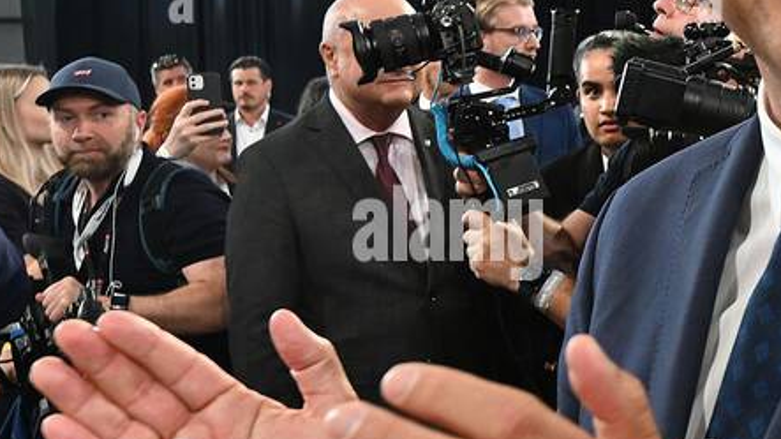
If you measured from the camera, would the professional video camera at <457, 64> or the dark blue tie with dots at <769, 344> be closer? Answer in JSON. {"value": "dark blue tie with dots"}
